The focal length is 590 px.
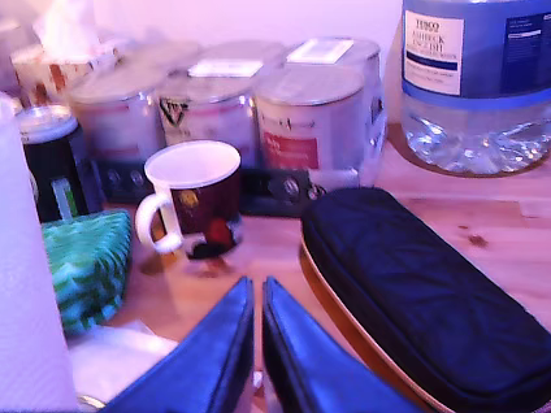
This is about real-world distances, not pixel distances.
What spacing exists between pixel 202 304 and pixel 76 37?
1.350ft

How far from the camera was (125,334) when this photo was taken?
43.5 cm

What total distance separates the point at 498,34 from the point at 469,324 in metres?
0.28

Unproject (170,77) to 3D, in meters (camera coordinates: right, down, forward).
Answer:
(-0.105, -0.130, 0.582)

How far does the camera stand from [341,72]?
0.55 metres

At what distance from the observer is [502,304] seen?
1.187ft

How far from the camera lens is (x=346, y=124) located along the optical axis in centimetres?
51.2

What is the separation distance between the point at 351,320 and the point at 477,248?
15.3 centimetres

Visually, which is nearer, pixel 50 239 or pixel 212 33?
pixel 50 239

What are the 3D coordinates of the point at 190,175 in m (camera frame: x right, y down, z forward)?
(-0.073, -0.026, 0.497)

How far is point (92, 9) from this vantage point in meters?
0.72

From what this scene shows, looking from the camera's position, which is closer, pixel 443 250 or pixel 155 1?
pixel 443 250

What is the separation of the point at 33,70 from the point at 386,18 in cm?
41.9

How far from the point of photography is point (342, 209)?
472mm

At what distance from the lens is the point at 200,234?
0.49 metres

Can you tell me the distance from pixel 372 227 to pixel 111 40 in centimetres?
44.8

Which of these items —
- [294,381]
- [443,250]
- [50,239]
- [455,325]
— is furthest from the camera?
[50,239]

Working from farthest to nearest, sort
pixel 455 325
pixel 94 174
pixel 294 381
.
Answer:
pixel 94 174 > pixel 455 325 > pixel 294 381

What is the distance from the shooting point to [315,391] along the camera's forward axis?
0.09 metres

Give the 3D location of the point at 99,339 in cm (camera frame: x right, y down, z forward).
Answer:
(-12.9, 9.7, 43.3)

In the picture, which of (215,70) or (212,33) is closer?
(215,70)

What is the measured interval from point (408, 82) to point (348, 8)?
0.13 m

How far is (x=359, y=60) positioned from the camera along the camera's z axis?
0.57m
